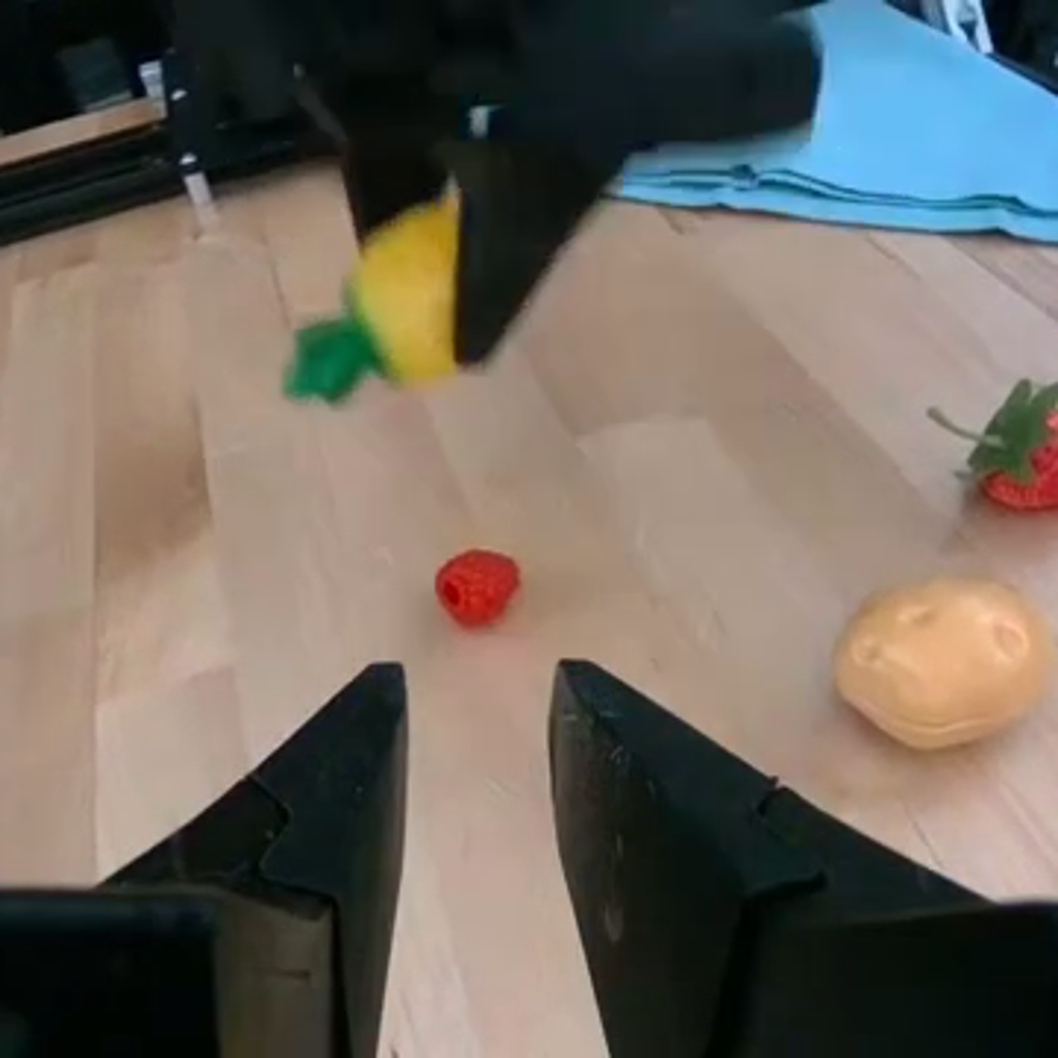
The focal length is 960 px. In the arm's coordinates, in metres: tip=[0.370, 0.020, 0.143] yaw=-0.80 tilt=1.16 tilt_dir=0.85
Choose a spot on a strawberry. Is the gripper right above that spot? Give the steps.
Strawberry: at (1038, 471)
Going straight down, the gripper lands: below the picture
Error right in the picture ≈ 0.159 m
Error up in the picture ≈ 0.151 m
Picture right, in the arm's axes = (cos(yaw), sin(yaw)) = (cos(-0.80), sin(-0.80)) = (0.697, -0.717)
Picture up, in the arm's axes = (-sin(yaw), cos(yaw)) = (0.717, 0.697)
Move = error right * picture right + error up * picture up = 0.159 * (0.697, -0.717) + 0.151 * (0.717, 0.697) = (0.219, -0.009) m
Goal = tip + move = (0.370, 0.020) + (0.219, -0.009) = (0.589, 0.011) m
Length of the move = sqrt(0.219^2 + (-0.009)^2) = 0.219 m
Lined up (within 0.02 m)? 0.219 >= 0.02, so no
